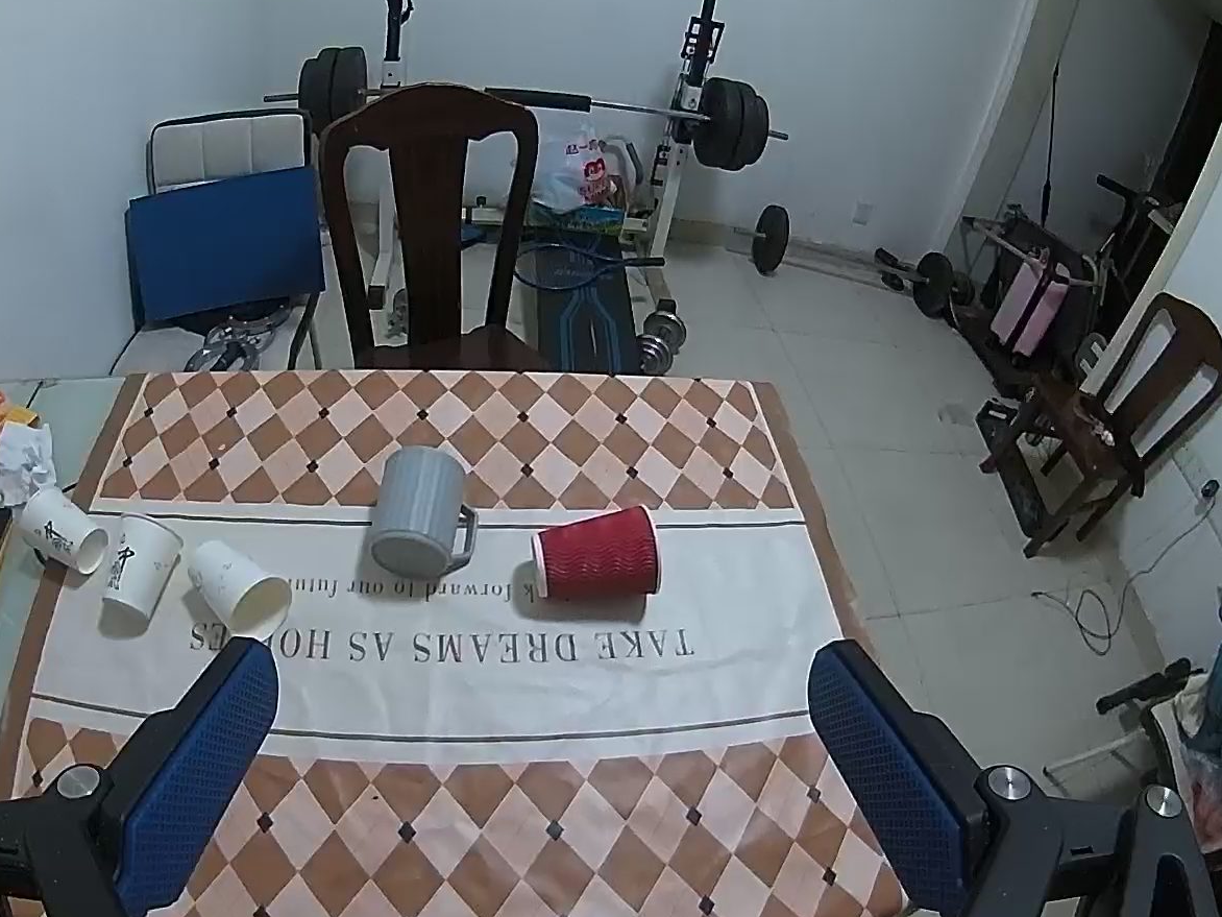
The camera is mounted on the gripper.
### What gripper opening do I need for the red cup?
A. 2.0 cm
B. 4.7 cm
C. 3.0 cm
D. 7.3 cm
D

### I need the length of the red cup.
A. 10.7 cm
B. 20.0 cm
A

